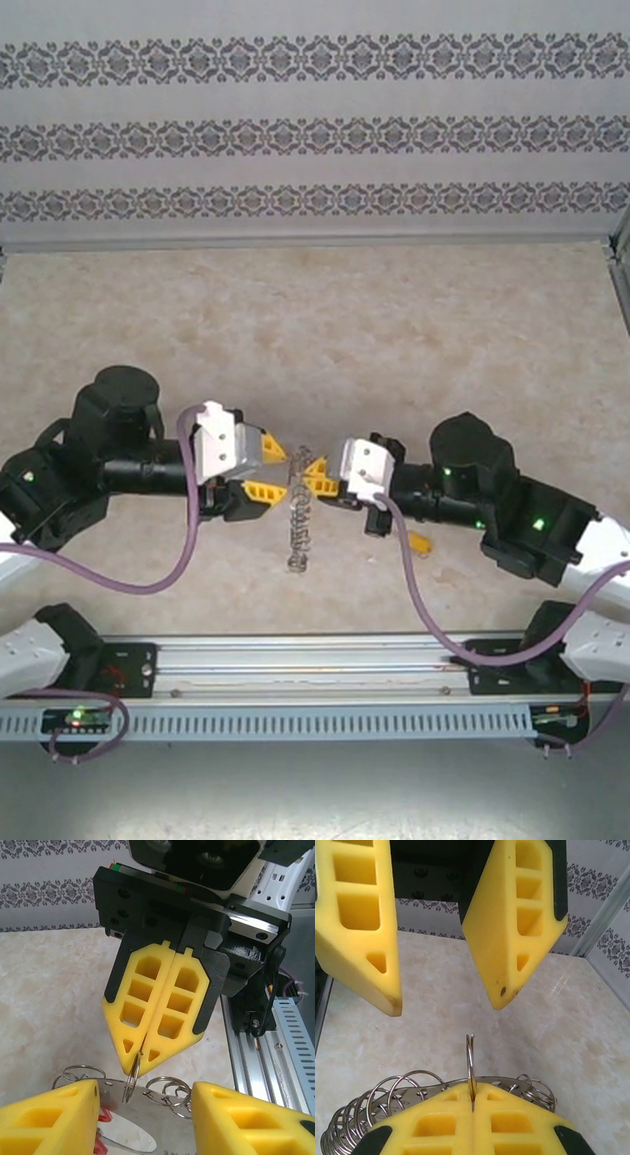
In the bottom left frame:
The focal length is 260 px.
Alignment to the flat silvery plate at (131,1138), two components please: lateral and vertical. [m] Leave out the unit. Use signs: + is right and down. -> -0.018, 0.247
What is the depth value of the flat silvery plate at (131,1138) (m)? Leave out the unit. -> 0.344
